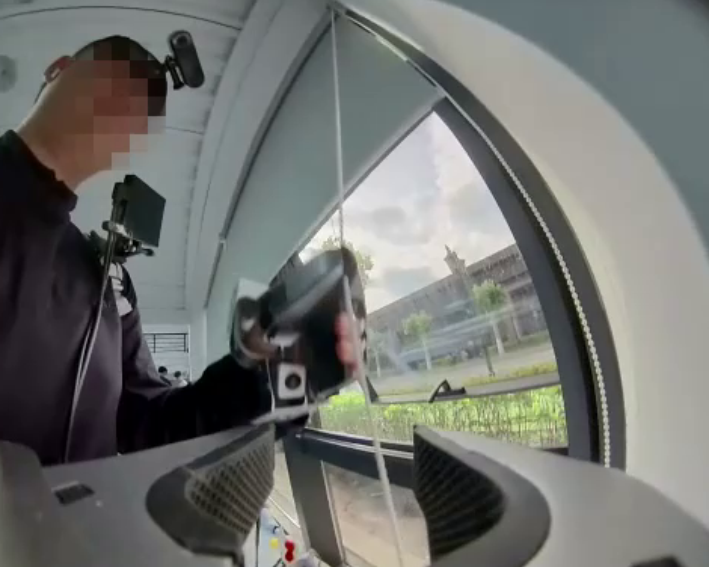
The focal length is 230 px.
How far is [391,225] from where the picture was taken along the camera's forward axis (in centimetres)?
71.3

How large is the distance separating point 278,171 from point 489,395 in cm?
122.0

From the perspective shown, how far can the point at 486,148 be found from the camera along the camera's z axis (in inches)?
12.64

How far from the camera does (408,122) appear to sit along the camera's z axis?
54.9 cm

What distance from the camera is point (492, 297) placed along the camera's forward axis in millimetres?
593

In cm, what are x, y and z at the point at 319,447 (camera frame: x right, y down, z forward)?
(-11.1, 52.3, 61.3)

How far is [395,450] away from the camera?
41.0cm

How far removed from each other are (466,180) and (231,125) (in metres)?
1.312

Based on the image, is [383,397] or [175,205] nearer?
[383,397]

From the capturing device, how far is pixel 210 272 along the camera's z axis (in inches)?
88.64

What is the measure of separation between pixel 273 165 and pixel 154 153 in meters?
1.110

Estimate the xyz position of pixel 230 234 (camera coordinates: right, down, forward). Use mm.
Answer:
(-985, -416, 1693)

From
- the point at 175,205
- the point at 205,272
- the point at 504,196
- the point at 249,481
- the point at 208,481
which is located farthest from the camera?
the point at 205,272

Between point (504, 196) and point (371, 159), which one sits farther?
point (371, 159)

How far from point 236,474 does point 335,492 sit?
36.63 inches

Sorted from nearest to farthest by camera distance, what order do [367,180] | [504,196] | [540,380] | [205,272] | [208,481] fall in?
[208,481] → [504,196] → [540,380] → [367,180] → [205,272]

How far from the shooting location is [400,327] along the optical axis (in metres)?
0.800

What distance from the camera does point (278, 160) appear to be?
39.75 inches

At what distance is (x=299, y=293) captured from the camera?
0.172 m

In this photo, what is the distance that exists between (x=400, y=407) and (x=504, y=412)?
408 millimetres

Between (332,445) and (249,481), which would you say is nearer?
(249,481)

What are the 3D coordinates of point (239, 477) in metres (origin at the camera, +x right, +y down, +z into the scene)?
(-0.046, 0.075, 0.064)

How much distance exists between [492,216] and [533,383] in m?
0.464
